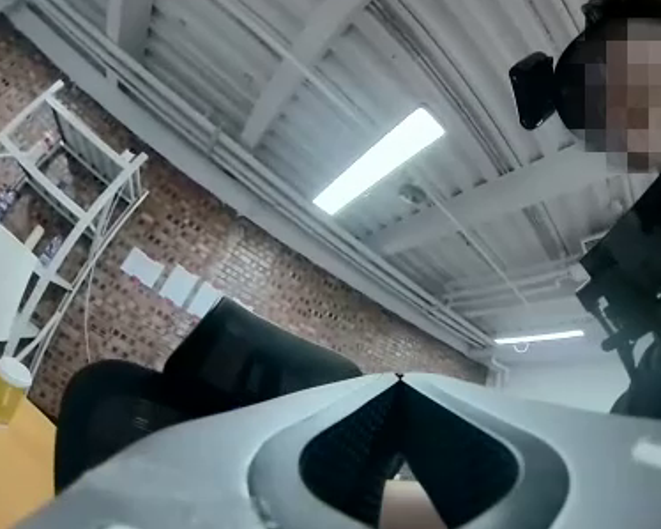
Input: Guess how far the surface at 373,46 is from the lens. Use feet. Tell me briefly.
Output: Close to 4.4 feet.
Input: depth of the surface at 433,158
Use feet. Tell me briefly.
Output: 6.1 feet.
Input: How far back from the lens is the surface at 311,177, in feet? Tell me briefly.
Output: The camera is 8.5 feet from the surface at 311,177.
Input: Need depth of the surface at 303,202 from the camera. Use feet. Tell me briefly.
Output: I'd say 7.9 feet.
Input: From where the camera sits, does the surface at 372,11 lie nearer than the surface at 319,321?
Output: yes
Input: Tell me how far into the scene the surface at 628,181 sits, measured from the camera. Use feet. Tell me briefly.
Output: The surface at 628,181 sits about 3.7 feet away.
Input: Estimate how far the surface at 373,46 lies from the surface at 311,177 in the physical scene. Use feet. Tell me briefly.
Output: Looks like 4.6 feet.
